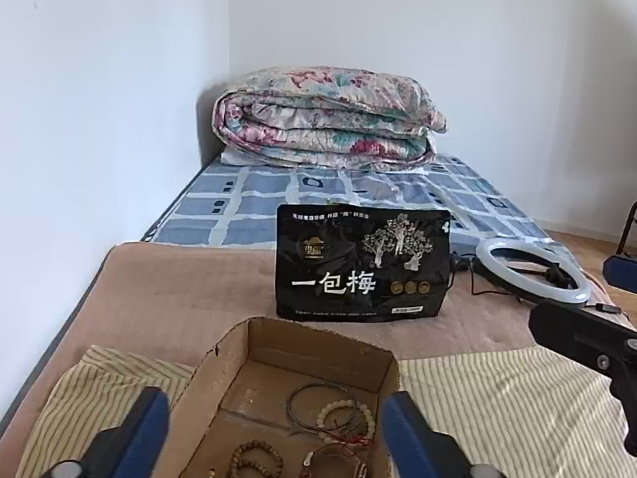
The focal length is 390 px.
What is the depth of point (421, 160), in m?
1.163
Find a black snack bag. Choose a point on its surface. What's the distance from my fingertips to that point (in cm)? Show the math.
Where the fingertips would meet: pixel (271, 396), depth ≈ 13.1 cm
Black snack bag: pixel (362, 271), depth ≈ 49.4 cm
Forward = object depth - fingertip depth = 49.4 - 13.1 = 36.3 cm
Right of the fingertips ≈ 11.8 cm
Down from the fingertips ≈ -6.7 cm
Straight-line distance = √(forward² + right² + down²) = √(36.3² + 11.8² + (-6.7)²) = 38.8 cm
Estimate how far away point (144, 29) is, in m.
0.612
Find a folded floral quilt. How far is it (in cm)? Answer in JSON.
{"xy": [327, 121], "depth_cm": 110.6}
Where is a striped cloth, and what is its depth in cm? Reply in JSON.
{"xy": [490, 402], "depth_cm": 38.3}
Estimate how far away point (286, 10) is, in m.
1.272
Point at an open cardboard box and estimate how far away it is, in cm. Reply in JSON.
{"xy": [371, 365], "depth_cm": 38.4}
